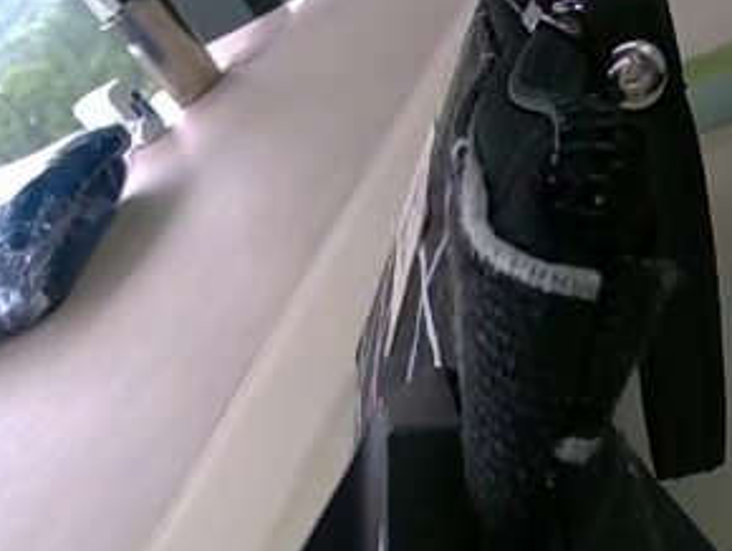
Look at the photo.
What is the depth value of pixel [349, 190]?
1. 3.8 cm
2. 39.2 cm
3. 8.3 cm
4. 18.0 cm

2. 39.2 cm

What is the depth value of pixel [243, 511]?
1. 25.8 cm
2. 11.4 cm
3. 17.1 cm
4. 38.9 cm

1. 25.8 cm

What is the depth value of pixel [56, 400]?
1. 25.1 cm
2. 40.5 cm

2. 40.5 cm

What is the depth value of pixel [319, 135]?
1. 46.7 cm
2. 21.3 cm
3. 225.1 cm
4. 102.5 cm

1. 46.7 cm

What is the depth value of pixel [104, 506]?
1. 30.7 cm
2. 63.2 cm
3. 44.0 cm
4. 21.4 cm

1. 30.7 cm

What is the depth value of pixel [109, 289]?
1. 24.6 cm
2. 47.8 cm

2. 47.8 cm

